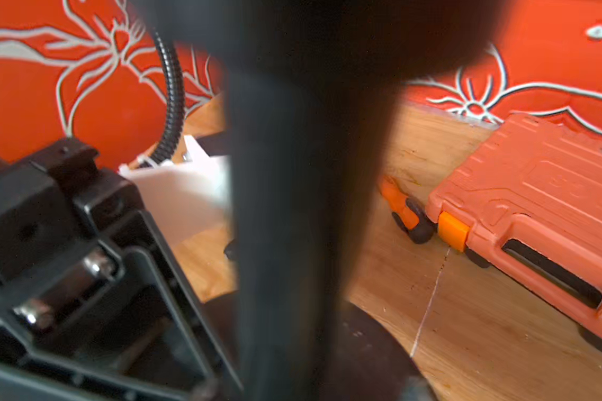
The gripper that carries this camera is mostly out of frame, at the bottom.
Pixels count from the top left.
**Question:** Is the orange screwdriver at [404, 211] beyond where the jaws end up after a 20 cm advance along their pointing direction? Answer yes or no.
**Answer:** Yes

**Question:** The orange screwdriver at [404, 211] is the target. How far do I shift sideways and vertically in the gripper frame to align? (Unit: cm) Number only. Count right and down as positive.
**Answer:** (10.6, 11.7)

